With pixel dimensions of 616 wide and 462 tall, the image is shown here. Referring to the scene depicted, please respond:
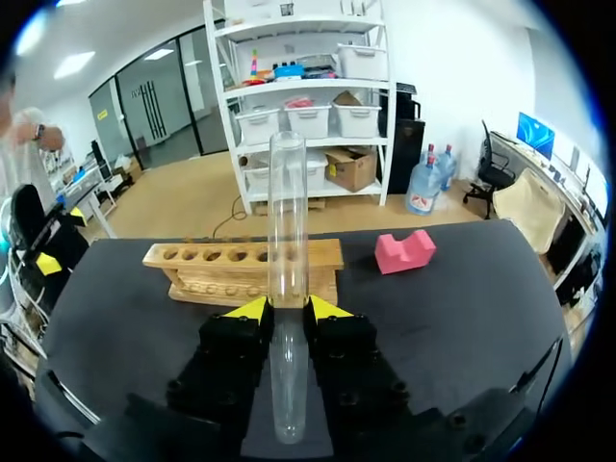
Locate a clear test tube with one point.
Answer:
[287, 221]

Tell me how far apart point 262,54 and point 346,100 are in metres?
0.806

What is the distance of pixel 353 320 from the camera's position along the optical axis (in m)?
0.078

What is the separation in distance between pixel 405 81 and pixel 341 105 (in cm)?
85.7

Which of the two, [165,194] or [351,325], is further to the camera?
[165,194]

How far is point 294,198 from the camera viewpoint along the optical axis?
110 mm

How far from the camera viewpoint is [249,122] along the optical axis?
1.191 m

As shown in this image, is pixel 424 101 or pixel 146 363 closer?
pixel 146 363

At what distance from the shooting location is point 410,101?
1269 millimetres

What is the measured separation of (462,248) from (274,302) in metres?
0.357

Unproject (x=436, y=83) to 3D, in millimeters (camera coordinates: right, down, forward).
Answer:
(1312, -1311, 1189)

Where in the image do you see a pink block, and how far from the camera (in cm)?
[404,252], 25.6 cm

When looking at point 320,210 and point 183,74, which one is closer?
point 320,210

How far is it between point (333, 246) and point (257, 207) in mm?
1554

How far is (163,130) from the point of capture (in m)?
2.779

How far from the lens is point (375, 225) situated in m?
1.431

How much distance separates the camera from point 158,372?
16.3 cm

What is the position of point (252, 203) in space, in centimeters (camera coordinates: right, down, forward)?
(-36.5, -18.0, 172.8)

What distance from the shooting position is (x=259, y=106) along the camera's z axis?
146.5 cm
